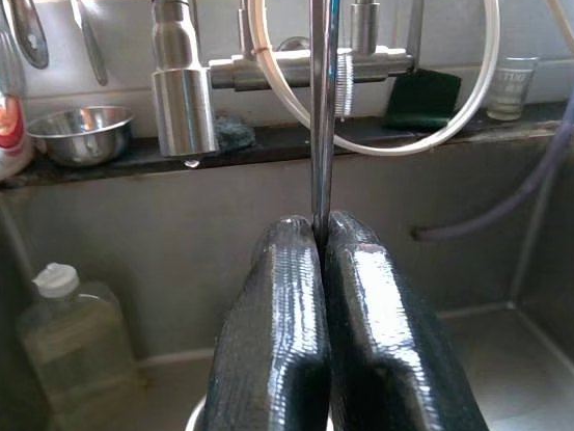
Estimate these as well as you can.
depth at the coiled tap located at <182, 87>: 162 millimeters
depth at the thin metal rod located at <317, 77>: 82 millimeters
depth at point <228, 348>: 61 millimeters
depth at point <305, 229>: 86 millimeters
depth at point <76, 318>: 340 millimeters
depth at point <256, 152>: 357 millimeters
